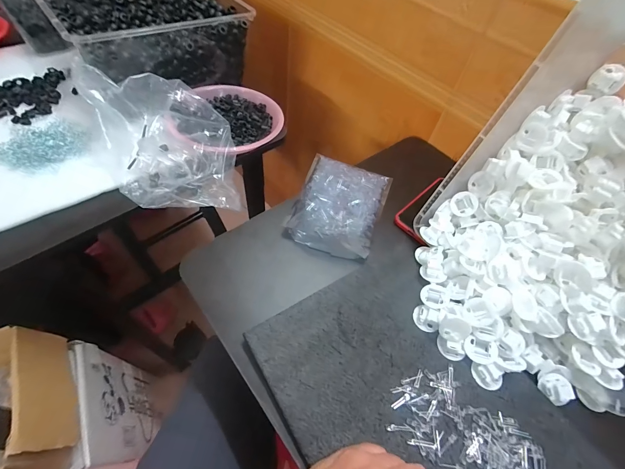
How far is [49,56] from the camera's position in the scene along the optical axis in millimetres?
605

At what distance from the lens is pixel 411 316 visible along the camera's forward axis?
368 mm

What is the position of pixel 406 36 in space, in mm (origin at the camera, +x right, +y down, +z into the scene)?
(167, -351, 536)

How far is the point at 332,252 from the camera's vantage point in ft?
1.38

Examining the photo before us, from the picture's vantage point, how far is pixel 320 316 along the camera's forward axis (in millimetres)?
357

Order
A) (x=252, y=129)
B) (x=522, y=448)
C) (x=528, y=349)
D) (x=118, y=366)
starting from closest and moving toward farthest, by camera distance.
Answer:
(x=522, y=448)
(x=528, y=349)
(x=252, y=129)
(x=118, y=366)

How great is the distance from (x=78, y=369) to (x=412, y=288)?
63.1 cm

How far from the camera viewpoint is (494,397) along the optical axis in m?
0.32

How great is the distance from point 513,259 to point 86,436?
719mm

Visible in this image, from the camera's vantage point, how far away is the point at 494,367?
0.33 m

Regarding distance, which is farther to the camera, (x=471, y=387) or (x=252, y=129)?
(x=252, y=129)

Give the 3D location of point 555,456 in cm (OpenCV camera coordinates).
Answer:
(23.5, 21.4, 29.1)

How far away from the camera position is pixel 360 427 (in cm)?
29.9

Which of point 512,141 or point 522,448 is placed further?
point 512,141

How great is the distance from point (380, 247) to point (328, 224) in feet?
0.27

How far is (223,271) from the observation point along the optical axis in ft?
1.28

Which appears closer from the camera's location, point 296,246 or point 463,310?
point 463,310

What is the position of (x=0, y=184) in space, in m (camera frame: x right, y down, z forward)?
(-0.449, -0.071, 0.433)

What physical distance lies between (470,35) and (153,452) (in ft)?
2.44

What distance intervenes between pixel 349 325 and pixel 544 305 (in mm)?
214

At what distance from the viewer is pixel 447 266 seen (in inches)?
15.16

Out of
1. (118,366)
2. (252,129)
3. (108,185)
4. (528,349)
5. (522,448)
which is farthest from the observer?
(118,366)

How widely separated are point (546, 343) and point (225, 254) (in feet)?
1.34
